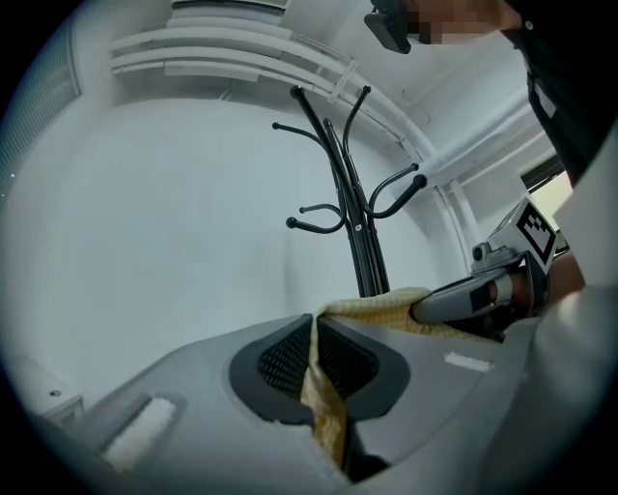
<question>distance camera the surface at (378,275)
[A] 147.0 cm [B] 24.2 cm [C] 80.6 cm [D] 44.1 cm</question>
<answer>B</answer>
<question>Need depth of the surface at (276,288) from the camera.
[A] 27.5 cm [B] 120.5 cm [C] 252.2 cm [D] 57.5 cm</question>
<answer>D</answer>
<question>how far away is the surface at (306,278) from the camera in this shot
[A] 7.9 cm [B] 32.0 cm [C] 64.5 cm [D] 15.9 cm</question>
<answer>C</answer>
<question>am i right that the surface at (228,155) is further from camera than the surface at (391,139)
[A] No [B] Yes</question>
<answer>A</answer>
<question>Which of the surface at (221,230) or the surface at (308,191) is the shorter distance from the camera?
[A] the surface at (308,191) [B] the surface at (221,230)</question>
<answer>B</answer>
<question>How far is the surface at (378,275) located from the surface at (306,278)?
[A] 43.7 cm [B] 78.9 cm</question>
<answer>A</answer>
